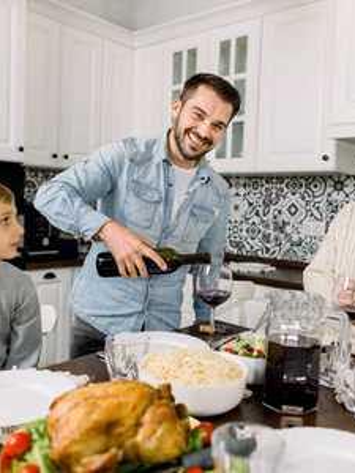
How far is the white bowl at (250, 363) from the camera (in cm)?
105.0
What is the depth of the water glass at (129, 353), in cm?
94.2
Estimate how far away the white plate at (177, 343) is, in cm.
124.2
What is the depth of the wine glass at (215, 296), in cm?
124.0
